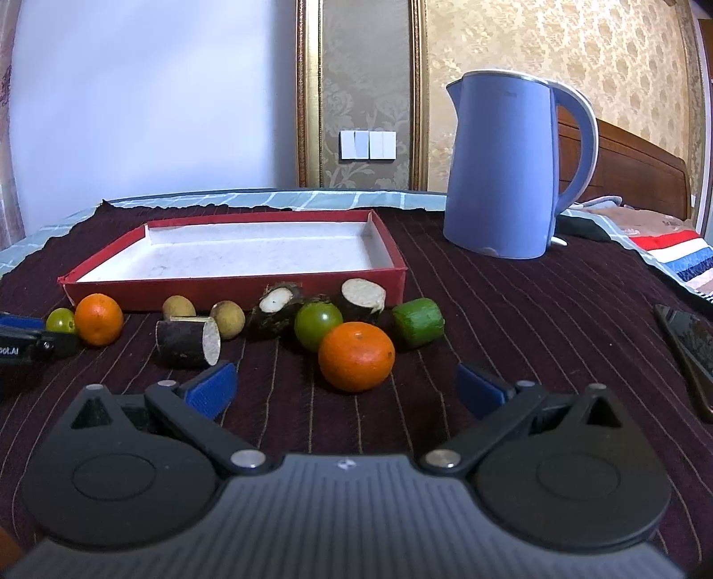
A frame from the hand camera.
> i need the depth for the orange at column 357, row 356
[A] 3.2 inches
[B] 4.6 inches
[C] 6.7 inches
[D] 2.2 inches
C
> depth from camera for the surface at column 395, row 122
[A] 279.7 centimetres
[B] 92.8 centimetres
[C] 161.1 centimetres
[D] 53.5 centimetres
B
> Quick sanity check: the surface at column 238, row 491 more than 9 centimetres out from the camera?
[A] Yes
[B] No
B
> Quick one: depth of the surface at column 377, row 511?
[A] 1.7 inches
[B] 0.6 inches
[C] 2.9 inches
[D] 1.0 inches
A
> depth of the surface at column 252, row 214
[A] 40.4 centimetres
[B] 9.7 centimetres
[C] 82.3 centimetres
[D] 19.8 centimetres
A
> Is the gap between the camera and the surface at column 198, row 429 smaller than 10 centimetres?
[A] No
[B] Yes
B
